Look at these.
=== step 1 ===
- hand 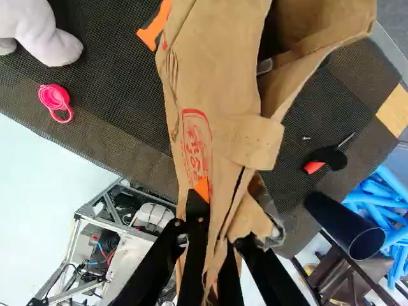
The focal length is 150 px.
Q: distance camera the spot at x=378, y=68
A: 36.0cm
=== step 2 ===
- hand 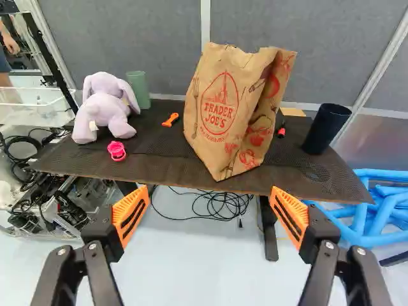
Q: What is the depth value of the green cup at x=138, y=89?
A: 73.8cm
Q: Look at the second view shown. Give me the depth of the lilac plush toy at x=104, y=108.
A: 55.4cm
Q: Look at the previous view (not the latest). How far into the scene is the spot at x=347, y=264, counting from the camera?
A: 82.8cm
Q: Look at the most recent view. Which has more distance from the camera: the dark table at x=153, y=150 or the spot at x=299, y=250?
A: the dark table at x=153, y=150
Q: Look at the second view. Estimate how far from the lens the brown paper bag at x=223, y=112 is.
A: 44.9cm
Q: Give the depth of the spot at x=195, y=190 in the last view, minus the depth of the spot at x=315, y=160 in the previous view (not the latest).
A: 81.3cm
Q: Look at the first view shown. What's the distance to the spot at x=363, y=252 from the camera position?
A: 33.0cm
